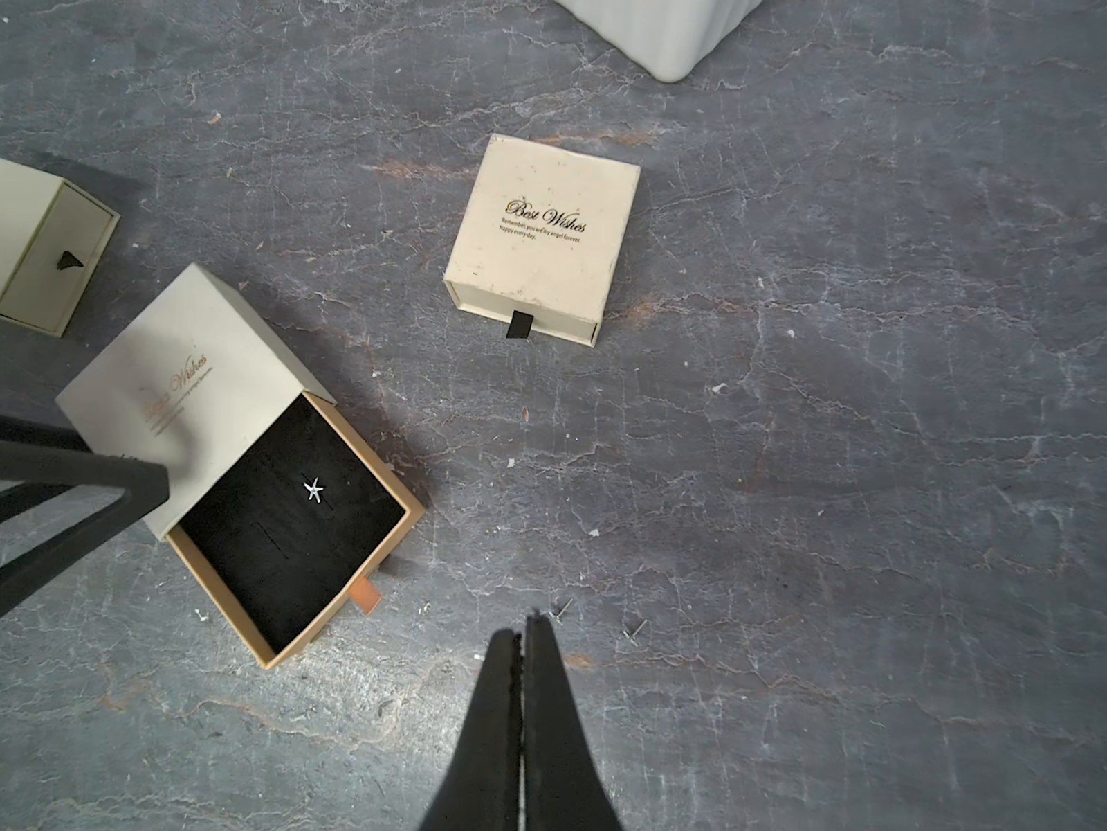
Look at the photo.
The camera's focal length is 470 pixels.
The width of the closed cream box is 0.082 meters.
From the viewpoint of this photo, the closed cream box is 0.235 meters away.
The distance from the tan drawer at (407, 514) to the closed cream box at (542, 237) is 0.146 meters.
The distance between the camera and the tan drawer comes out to 0.233 meters.
